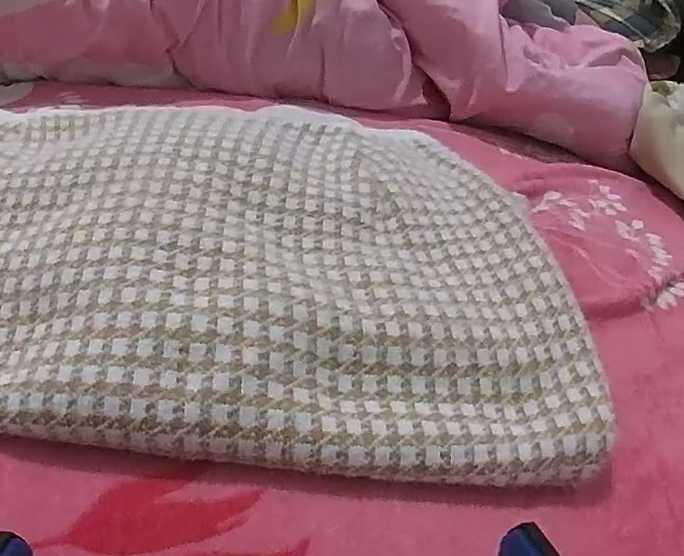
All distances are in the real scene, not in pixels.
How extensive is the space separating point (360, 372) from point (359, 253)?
8.3 cm

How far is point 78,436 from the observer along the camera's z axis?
0.716ft

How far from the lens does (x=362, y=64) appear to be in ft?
1.875

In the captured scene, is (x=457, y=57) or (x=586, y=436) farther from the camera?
(x=457, y=57)

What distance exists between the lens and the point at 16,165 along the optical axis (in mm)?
324

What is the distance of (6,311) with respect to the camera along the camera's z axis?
24.9cm

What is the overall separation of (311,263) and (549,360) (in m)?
0.136

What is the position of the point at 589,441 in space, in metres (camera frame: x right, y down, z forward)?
(0.118, 0.071, 0.244)

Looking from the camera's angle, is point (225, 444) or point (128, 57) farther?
point (128, 57)

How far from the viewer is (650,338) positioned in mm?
378

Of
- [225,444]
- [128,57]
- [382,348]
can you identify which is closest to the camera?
[225,444]

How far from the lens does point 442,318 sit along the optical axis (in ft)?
0.945

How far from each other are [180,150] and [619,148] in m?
0.504

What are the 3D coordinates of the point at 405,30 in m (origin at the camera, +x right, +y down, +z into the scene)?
(0.074, -0.267, 0.574)

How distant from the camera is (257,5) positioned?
53.7cm

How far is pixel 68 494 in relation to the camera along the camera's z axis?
21.1cm

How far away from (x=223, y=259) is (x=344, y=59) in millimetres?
367

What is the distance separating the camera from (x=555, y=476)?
245 millimetres

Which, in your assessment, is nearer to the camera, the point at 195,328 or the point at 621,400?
the point at 195,328

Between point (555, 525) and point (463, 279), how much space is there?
14.2cm

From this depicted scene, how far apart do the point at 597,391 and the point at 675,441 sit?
0.088m

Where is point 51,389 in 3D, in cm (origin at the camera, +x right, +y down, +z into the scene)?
(-12.3, 4.5, 21.8)

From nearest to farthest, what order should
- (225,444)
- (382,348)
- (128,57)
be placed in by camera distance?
(225,444), (382,348), (128,57)
